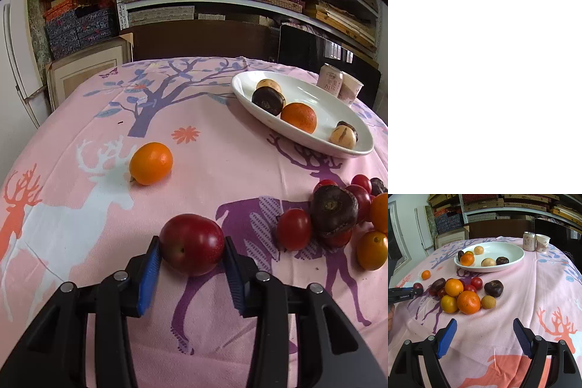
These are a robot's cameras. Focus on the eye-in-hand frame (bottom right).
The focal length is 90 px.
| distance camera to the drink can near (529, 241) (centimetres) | 34.0 |
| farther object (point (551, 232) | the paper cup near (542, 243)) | point (551, 232) |
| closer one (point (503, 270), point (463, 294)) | point (463, 294) |
